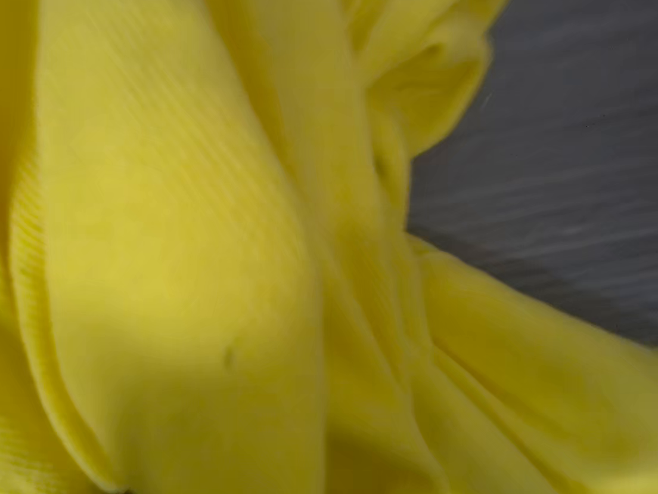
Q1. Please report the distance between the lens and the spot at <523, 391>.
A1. 0.114 m

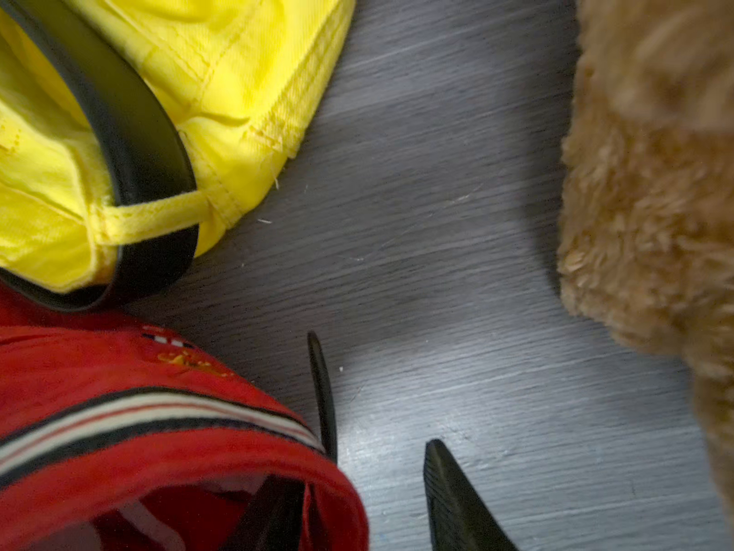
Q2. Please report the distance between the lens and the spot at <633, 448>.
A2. 0.142 m

